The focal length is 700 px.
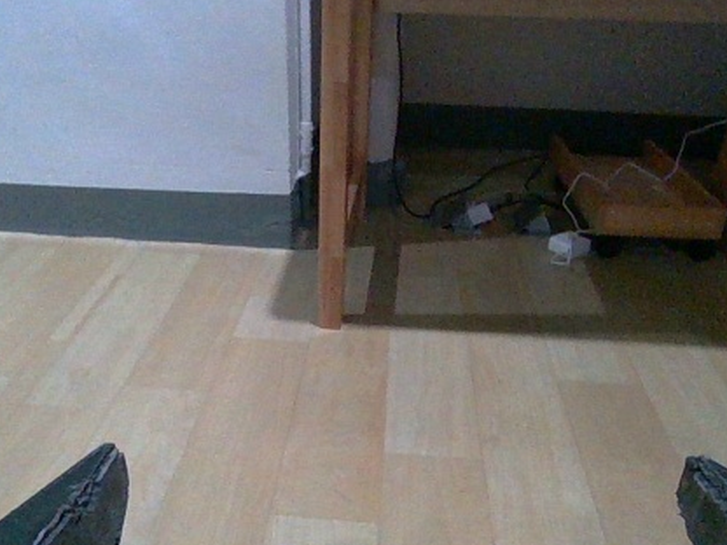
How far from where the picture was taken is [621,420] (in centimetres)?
93.2

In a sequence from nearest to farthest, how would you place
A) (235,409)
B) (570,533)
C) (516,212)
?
(570,533) → (235,409) → (516,212)

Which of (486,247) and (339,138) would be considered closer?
(339,138)

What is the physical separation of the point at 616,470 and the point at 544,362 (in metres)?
0.232

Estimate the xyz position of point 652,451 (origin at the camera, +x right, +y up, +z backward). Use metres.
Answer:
(0.367, -0.228, -0.880)

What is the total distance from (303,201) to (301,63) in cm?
25.3

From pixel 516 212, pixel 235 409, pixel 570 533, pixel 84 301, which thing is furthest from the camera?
pixel 516 212

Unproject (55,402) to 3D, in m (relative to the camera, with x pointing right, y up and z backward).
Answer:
(-0.414, -0.174, -0.909)

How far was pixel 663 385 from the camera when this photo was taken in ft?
3.312

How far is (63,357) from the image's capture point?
3.288 feet

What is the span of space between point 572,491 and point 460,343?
1.072 feet

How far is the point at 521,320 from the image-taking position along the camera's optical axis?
3.784 ft

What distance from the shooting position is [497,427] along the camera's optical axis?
0.910m

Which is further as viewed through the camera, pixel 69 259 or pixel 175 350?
pixel 69 259

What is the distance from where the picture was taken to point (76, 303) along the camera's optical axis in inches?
44.90

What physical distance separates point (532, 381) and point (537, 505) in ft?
0.811

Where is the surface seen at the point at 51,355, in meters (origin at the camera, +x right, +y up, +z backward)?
(-0.460, -0.122, -1.005)

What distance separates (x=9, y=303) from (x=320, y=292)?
524 mm

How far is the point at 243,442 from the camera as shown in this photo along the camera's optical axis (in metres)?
0.861

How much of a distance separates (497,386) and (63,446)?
0.584 metres

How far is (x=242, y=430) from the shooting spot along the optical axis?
88.1cm

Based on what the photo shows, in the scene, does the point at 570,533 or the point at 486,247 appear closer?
the point at 570,533

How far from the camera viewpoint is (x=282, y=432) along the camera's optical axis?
885mm
